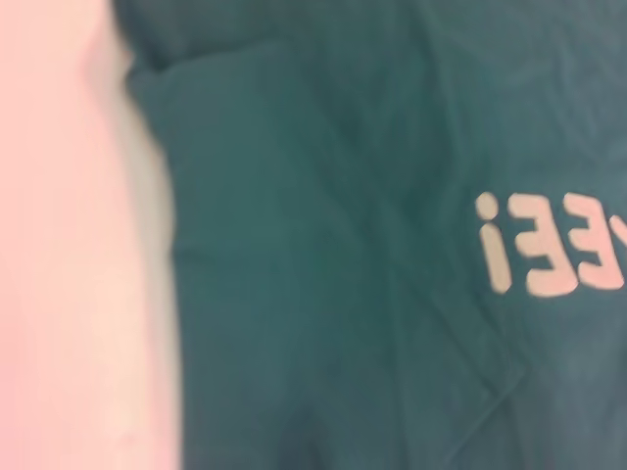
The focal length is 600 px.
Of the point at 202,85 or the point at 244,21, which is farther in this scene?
the point at 244,21

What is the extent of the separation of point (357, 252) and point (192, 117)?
8.6 cm

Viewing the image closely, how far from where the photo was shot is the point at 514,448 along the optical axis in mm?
258

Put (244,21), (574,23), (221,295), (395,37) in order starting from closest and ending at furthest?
(221,295) < (244,21) < (395,37) < (574,23)

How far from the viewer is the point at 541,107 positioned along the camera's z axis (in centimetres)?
34.5

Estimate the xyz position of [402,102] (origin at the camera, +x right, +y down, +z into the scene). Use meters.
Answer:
(0.047, -0.067, 0.295)

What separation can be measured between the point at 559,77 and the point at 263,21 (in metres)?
0.193

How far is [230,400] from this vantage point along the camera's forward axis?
208 mm

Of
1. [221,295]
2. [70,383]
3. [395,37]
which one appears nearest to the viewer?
[70,383]

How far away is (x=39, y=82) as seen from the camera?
222 mm

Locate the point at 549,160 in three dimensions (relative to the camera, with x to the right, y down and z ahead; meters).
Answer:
(0.134, -0.044, 0.334)

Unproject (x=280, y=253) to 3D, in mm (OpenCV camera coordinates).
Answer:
(-10, 6, 233)

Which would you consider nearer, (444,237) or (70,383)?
(70,383)

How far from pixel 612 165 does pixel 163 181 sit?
0.269 meters

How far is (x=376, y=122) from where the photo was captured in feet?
0.926

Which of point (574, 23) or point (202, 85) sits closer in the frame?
point (202, 85)

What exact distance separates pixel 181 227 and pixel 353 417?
9.6 cm

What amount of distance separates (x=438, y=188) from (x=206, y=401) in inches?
5.91

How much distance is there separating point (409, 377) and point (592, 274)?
5.42 inches

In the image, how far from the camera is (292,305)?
0.229 m

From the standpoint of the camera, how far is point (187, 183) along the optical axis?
223mm

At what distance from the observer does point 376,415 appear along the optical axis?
0.231 metres

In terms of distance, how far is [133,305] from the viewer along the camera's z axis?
0.209 metres
